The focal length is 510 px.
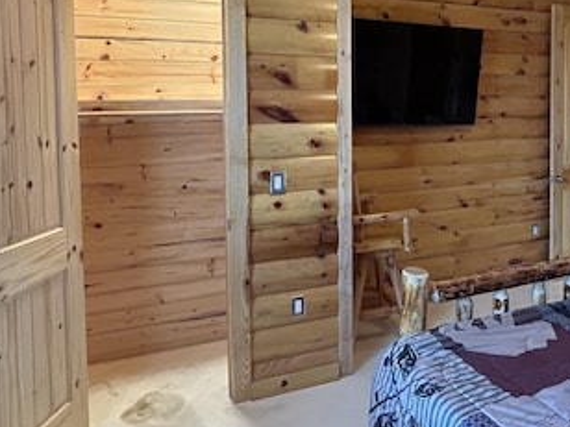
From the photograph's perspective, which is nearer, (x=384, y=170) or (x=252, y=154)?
(x=252, y=154)

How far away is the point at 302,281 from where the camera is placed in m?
2.81

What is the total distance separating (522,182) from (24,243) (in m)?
3.53

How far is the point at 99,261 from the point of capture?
3256 millimetres

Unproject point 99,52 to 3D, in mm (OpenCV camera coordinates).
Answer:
(-1083, -971, 3070)

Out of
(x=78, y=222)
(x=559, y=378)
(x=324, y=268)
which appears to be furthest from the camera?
(x=324, y=268)

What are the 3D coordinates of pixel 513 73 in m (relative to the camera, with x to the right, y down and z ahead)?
(1.84, -1.13, 3.83)

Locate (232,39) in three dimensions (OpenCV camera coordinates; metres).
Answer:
(-0.25, -0.84, 2.41)

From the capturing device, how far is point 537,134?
4.00 meters

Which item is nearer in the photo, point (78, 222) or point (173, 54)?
point (78, 222)

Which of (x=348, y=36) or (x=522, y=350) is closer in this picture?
(x=522, y=350)

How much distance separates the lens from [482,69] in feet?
12.3

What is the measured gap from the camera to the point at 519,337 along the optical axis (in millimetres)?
1789

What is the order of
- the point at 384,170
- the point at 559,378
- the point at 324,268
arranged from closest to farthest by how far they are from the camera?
the point at 559,378 < the point at 324,268 < the point at 384,170

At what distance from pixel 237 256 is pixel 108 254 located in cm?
102

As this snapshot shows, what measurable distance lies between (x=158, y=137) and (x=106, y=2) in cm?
85

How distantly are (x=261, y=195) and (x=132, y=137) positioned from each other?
40.0 inches

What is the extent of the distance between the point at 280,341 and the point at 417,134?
1779 mm

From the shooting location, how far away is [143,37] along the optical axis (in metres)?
3.11

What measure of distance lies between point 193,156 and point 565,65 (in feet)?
9.87

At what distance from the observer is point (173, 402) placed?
9.35ft

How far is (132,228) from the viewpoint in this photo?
10.7 feet

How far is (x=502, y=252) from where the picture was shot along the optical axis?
410 centimetres
